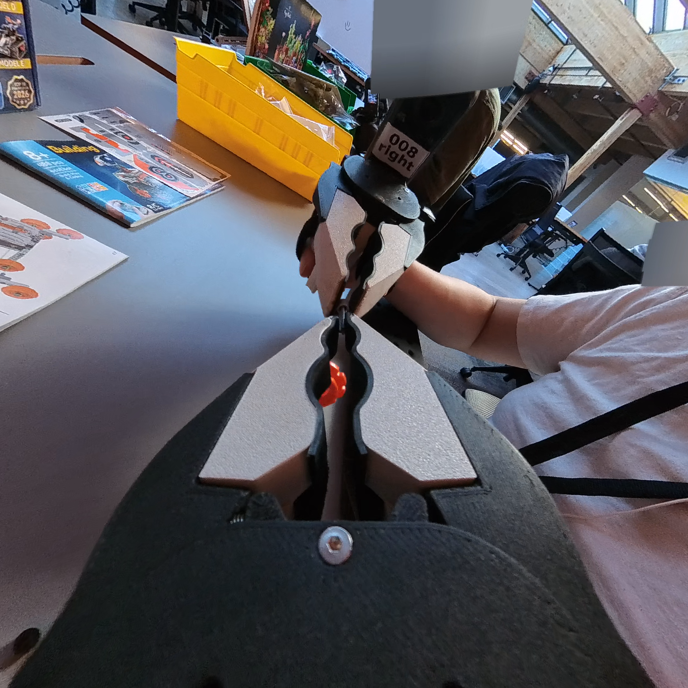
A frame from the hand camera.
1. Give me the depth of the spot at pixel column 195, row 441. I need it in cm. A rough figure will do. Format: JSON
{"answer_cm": 7}
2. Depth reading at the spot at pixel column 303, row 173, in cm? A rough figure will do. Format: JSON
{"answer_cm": 52}
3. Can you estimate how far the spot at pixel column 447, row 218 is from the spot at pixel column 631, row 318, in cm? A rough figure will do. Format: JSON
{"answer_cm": 103}
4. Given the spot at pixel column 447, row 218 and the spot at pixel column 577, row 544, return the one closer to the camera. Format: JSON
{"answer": "spot at pixel column 577, row 544"}
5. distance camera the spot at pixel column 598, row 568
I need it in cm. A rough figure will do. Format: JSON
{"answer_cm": 19}
